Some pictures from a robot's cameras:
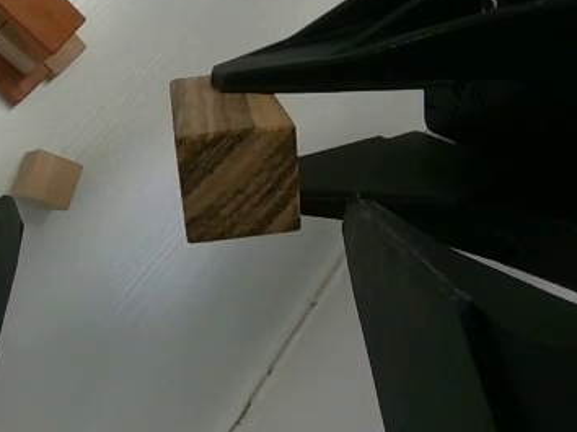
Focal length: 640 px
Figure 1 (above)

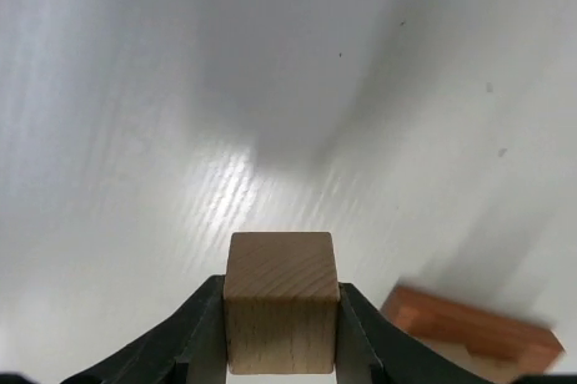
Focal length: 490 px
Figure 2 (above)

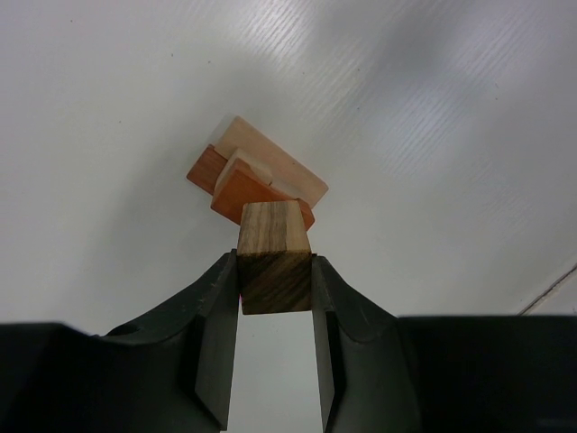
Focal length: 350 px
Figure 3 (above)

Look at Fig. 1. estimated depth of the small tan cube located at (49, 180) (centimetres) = 38.0
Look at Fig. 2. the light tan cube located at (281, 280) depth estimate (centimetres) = 12.7
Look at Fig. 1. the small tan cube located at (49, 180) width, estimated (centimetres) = 3.6
